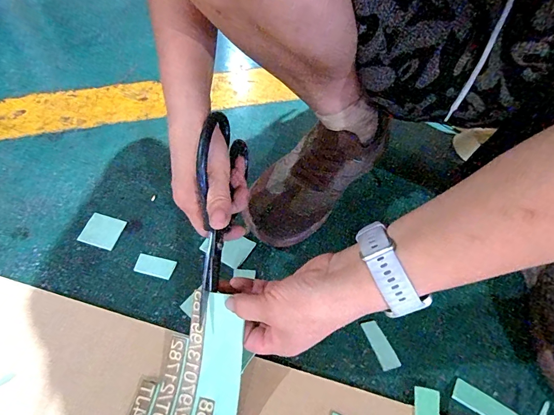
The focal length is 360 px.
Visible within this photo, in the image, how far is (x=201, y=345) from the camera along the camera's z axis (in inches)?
12.49

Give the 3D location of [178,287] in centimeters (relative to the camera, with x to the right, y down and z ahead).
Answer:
(-11.1, 9.0, 39.2)

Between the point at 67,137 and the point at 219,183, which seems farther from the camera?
the point at 67,137

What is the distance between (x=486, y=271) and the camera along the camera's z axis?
23.4cm

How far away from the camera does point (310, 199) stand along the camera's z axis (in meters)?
0.431

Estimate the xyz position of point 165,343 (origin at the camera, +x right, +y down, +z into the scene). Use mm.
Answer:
(-111, 135, 344)

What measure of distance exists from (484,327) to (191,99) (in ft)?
1.165

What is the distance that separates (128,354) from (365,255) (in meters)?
0.249

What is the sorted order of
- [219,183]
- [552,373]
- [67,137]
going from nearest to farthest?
1. [219,183]
2. [552,373]
3. [67,137]

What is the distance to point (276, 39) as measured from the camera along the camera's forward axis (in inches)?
10.29

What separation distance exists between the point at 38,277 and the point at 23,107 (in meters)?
0.341

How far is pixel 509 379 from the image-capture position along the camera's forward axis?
35.3cm

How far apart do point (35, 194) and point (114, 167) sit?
0.106 meters

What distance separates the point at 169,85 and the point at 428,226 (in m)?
0.239

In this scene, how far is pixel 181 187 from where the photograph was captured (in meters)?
0.312

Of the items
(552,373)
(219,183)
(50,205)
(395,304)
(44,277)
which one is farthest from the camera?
(50,205)

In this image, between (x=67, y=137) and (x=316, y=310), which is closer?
(x=316, y=310)

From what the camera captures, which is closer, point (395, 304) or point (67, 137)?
point (395, 304)

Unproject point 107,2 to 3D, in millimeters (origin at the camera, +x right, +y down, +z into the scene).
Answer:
(-446, -539, 922)

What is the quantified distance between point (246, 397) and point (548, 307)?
0.971 ft

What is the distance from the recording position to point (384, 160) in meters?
0.509

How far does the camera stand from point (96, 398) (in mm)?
312

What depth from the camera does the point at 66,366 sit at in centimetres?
32.5
